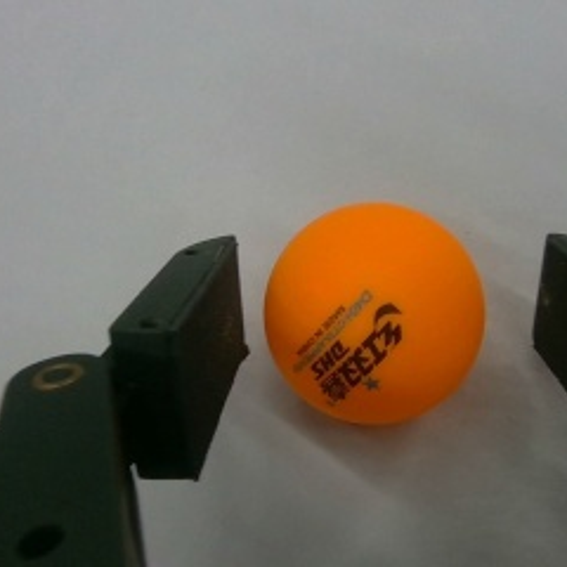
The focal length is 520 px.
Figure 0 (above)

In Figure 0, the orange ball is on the right.
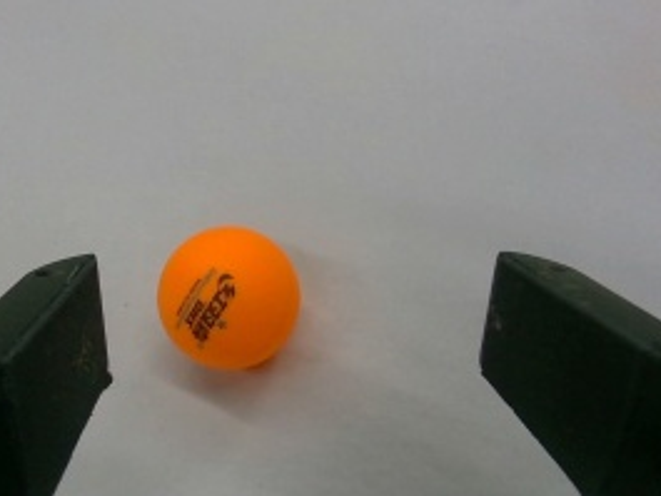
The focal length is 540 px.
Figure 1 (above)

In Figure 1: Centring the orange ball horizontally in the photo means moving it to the right.
